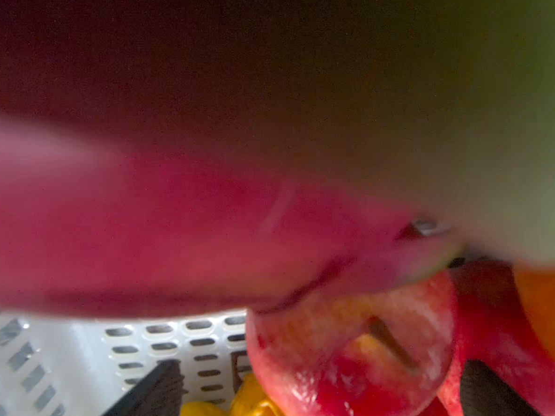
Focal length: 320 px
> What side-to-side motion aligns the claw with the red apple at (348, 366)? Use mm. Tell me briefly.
8 mm right, more or less.
